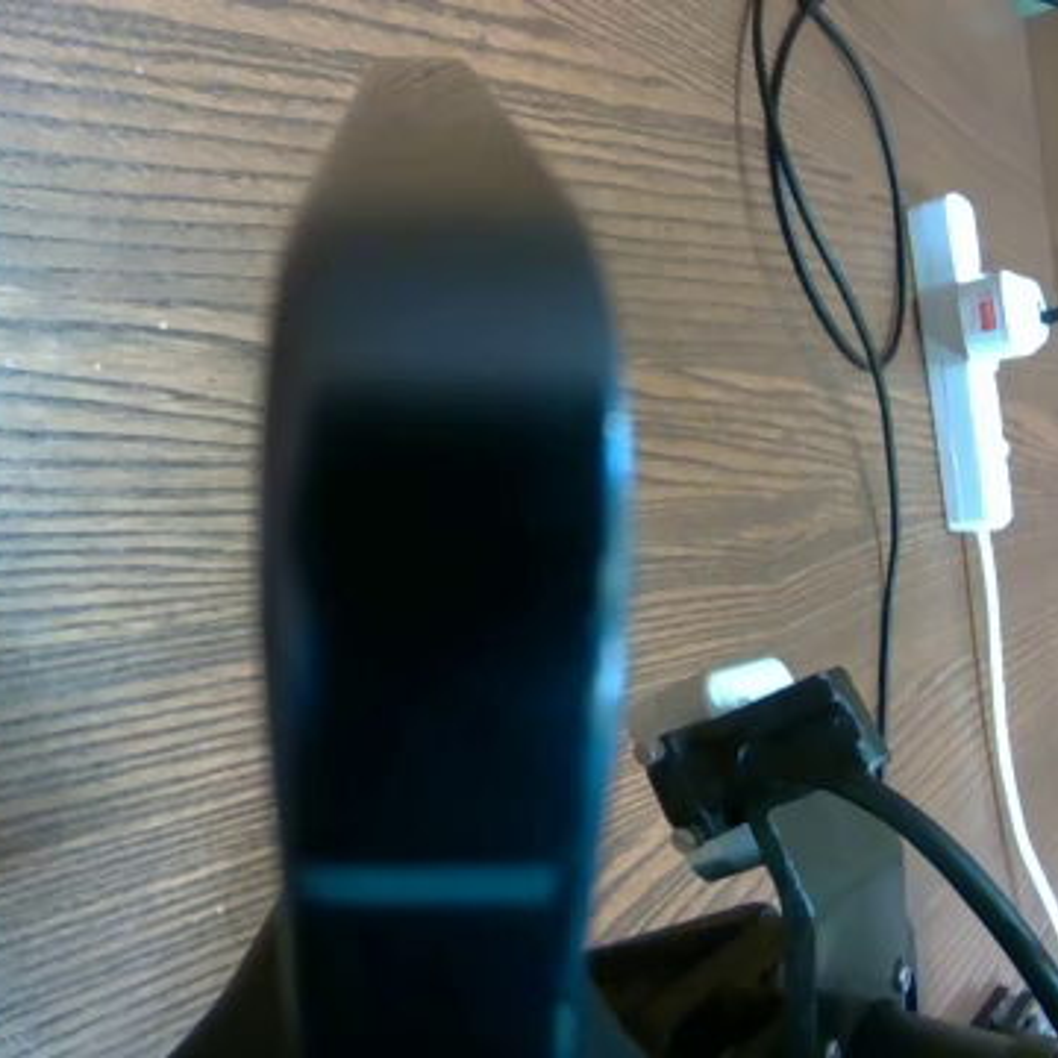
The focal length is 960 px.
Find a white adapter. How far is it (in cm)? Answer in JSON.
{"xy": [980, 307], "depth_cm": 55.5}
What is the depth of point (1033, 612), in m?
0.705
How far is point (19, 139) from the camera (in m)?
0.195
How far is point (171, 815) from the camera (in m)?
0.205
